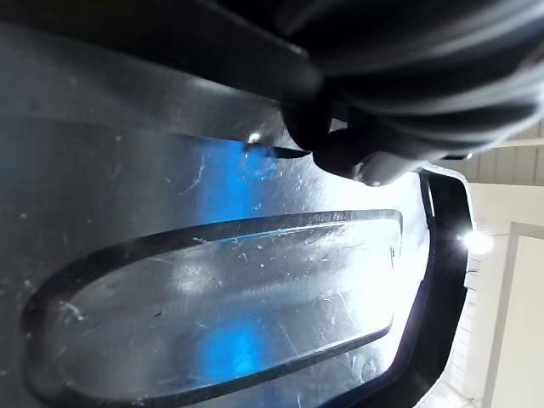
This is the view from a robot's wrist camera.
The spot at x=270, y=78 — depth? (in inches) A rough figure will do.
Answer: 4
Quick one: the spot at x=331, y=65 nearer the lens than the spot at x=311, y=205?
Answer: Yes.
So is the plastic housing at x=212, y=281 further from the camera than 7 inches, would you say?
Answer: No.
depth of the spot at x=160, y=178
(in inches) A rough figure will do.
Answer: 4
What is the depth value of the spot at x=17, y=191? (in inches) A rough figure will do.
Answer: 4
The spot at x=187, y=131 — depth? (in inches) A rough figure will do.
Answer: 4
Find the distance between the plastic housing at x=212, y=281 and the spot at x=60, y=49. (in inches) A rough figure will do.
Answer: 4
